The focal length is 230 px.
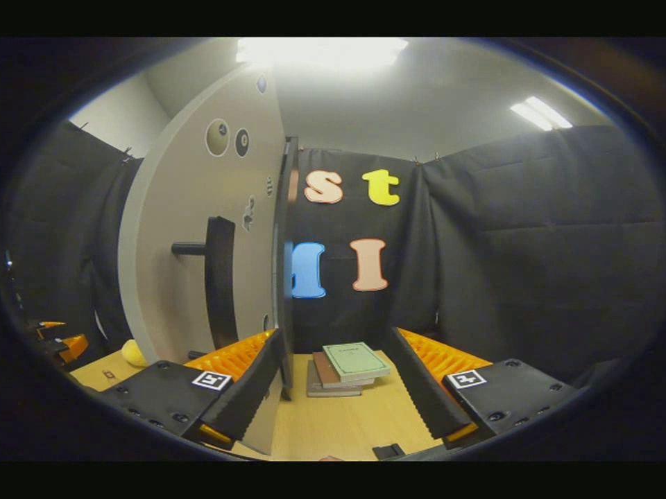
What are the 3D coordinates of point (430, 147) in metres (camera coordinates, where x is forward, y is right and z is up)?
(1.118, 0.584, 0.706)

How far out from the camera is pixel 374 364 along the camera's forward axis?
630 mm

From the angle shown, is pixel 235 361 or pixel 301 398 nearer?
pixel 235 361

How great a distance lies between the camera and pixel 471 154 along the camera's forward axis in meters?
0.750

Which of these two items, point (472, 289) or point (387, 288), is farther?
point (387, 288)

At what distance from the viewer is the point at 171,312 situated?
134 mm

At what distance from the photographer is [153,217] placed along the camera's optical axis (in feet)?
0.385

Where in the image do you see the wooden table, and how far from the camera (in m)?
[348,422], 0.448 m

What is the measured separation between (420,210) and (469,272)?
41.9 centimetres

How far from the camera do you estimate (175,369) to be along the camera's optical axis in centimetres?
7.0

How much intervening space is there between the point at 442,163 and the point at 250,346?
113.2 cm

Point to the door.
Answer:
(182,229)

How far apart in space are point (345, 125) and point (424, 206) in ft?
2.253

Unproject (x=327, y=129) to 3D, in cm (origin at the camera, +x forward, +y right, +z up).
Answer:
(106.9, -3.1, 75.3)

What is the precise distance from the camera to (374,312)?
0.982 m

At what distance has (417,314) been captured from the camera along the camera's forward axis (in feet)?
3.137

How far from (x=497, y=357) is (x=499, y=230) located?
0.555 meters

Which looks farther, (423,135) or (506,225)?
(423,135)

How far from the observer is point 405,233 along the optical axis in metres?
1.017
